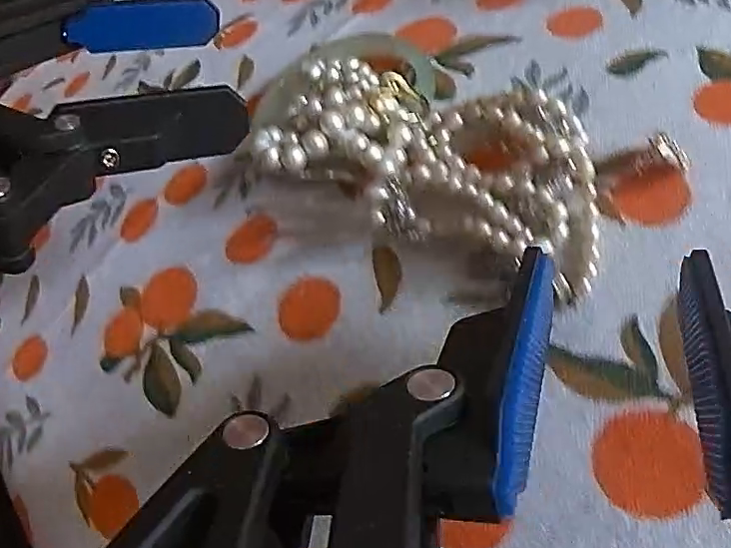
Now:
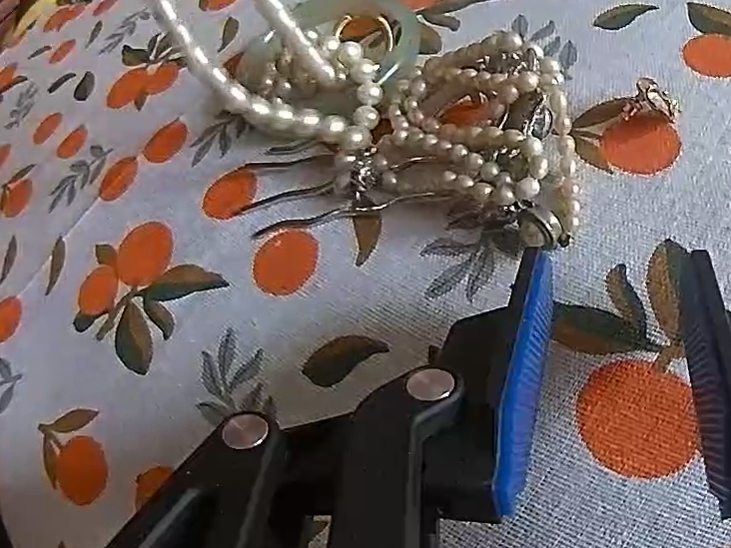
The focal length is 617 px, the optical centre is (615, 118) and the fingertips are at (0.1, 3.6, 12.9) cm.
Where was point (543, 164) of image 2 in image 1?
[559, 211]
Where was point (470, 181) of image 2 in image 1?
[488, 227]
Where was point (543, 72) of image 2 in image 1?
[557, 121]
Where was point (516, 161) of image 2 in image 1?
[532, 212]
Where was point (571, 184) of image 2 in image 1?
[583, 241]
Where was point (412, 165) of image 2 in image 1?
[433, 206]
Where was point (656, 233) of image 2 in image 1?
[667, 284]
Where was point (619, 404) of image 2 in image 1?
[633, 451]
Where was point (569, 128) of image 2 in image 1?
[584, 175]
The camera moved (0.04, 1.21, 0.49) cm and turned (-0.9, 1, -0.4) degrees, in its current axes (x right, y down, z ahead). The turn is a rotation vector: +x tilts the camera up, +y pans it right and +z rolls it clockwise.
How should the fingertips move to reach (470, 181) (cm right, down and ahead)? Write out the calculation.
Match in image 1: (488, 227)
Lens distortion: too large to triangulate
Depth ≈ 14.5 cm
Right of the camera = (x - centre x) · depth / focal length = (470 - 615) · 14.5 / 617 = -3.4 cm
Down from the camera = (y - centre y) · depth / focal length = (181 - 118) · 14.5 / 617 = 1.5 cm
From the fingertips = (right, down, depth) - fingertips = (-3.4, 1.5, 14.5) - (0.1, 3.6, 12.9) = (-3.5, -2.1, 1.6) cm
If I closed now, would that point be between the fingertips? no
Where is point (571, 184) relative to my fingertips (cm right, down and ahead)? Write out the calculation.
Match in image 1: (583, 241)
Lens distortion: small
Without the rotation = (583, 241) rotated by (0.9, -1, 0.4) degrees = (571, 231)
Shift in y = 231 - 184 = 47 px
Pixels from centre = 231 - 118 = 113 px
Depth = (focal length · move down - pixels from centre · move ahead) / shift = (617 · 1.21 - 113 · 0.49) / 47 = (746.57 - 55.37) / 47 = 691.2 / 47 = 14.7 cm
Right of the camera = (x - centre x) · depth / focal length = (571 - 615) · 14.7 / 617 = -1.0 cm
Down from the camera = (y - centre y) · depth / focal length = (184 - 118) · 14.7 / 617 = 1.6 cm
From the fingertips = (right, down, depth) - fingertips = (-1.0, 1.6, 14.7) - (0.1, 3.6, 12.9) = (-1.1, -2.0, 1.8) cm
If I closed now, would that point be between the fingertips? no
